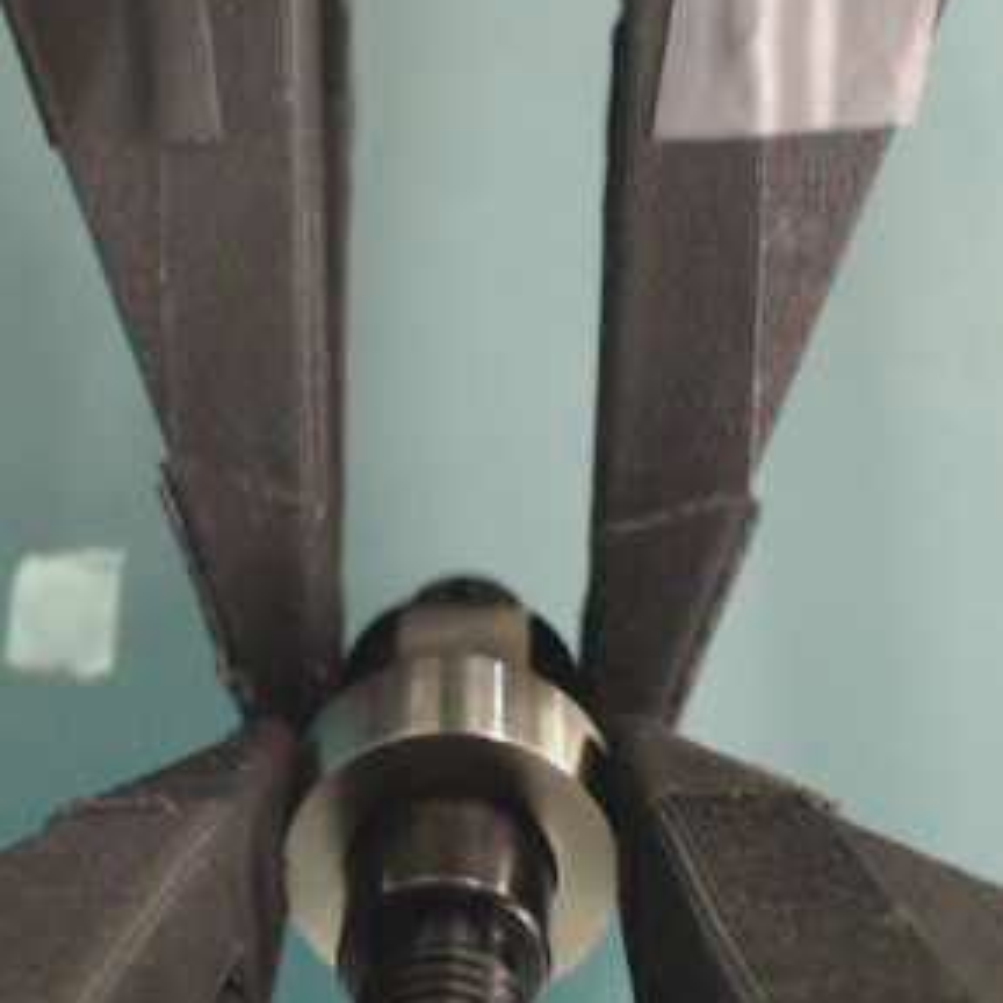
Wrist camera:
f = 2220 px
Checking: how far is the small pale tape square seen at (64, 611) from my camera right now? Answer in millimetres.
It's 205 millimetres away.
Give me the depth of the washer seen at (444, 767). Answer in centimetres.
The washer seen at (444, 767) sits about 15.1 centimetres away.
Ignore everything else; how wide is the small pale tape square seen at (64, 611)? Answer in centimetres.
It's about 1.0 centimetres across.
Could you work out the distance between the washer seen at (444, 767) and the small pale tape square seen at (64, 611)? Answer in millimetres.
I get 66 millimetres.
